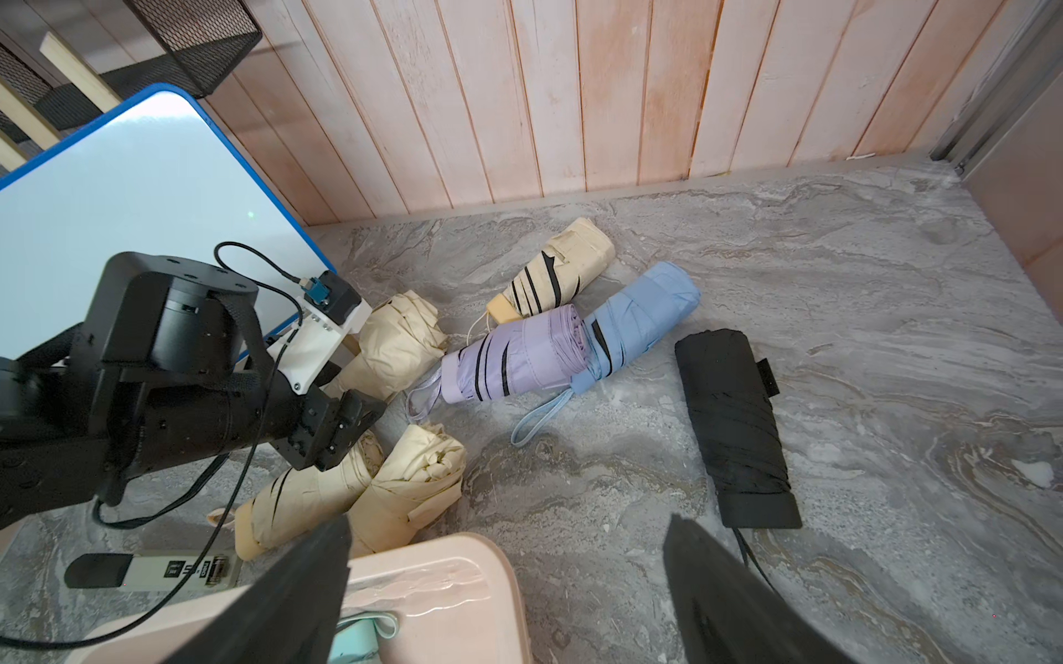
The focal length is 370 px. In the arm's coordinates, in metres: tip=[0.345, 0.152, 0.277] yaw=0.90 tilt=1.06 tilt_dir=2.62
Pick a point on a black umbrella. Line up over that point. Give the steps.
Black umbrella: pixel (728, 385)
Going straight down, the gripper lands at: (590, 574)
Gap right in the picture: about 0.135 m
Gap up in the picture: about 0.130 m
Picture right, in the arm's axes = (cos(yaw), sin(yaw)) = (cos(0.90), sin(0.90)) = (0.622, 0.783)
Picture up, in the arm's axes = (-sin(yaw), cos(yaw)) = (-0.783, 0.622)
Move = gap right * picture right + gap up * picture up = 0.135 * (0.622, 0.783) + 0.130 * (-0.783, 0.622) = (-0.018, 0.187) m
New position = tip + move = (0.345, 0.152) + (-0.018, 0.187) = (0.327, 0.339) m
Length of the move = sqrt((-0.018)^2 + 0.187^2) = 0.188 m
Lined up already (within 0.02 m)? 0.188 >= 0.02, so no
